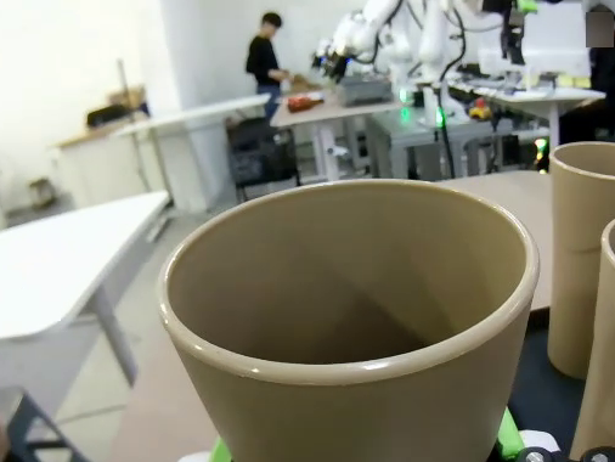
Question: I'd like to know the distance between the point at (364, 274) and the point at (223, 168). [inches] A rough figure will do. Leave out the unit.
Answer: 151

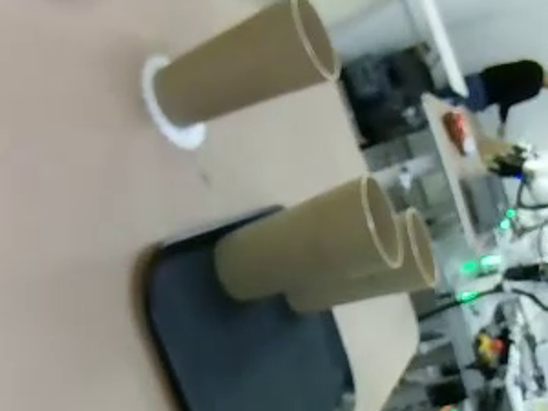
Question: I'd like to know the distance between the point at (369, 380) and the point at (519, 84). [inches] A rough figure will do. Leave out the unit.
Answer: 157

